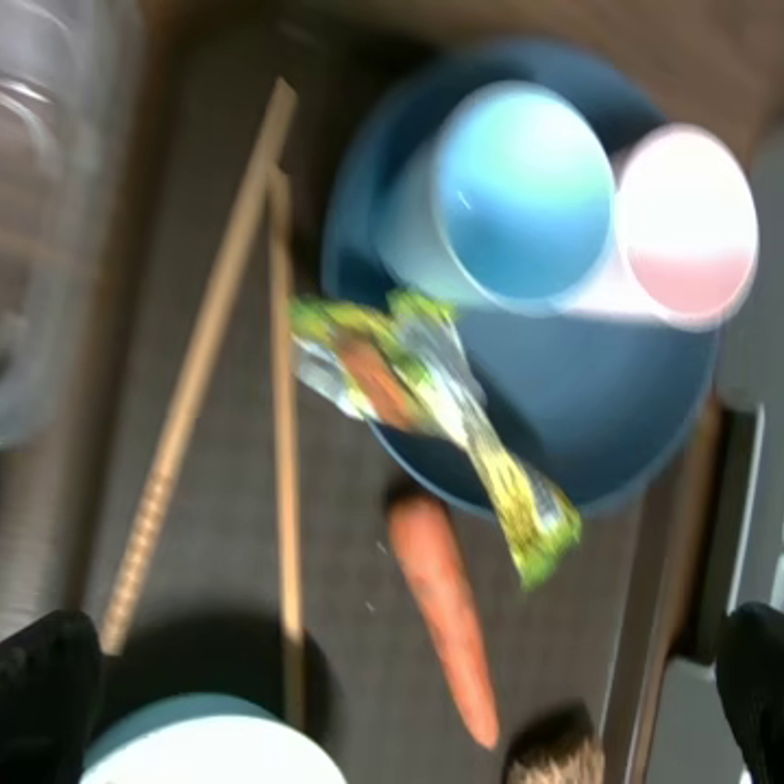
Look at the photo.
Query: whats the distance gripper tips -> the carrot located at (421,534)
Result: About 0.216 m.
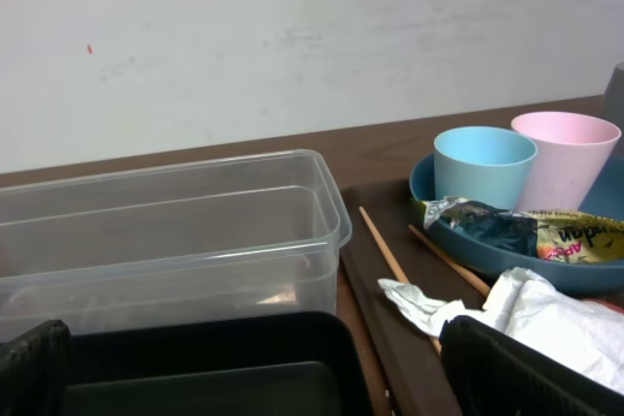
Query: whats the distance gripper tips -> the bowl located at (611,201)
Result: About 0.396 m.
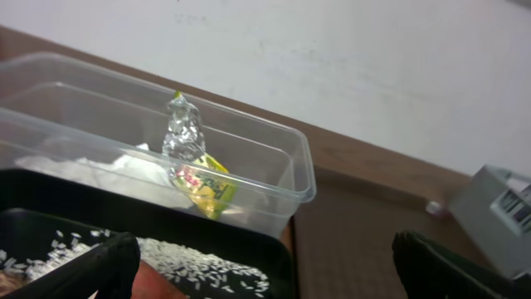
Query: whats the distance gripper tips -> the black tray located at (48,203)
Result: About 0.250 m.
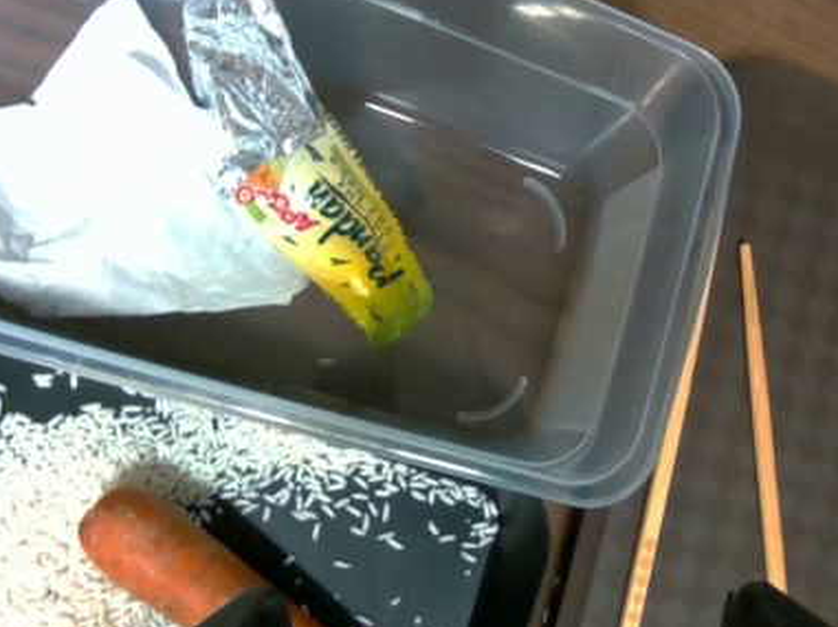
Query: whats the distance gripper tips -> the carrot
Result: About 0.169 m.
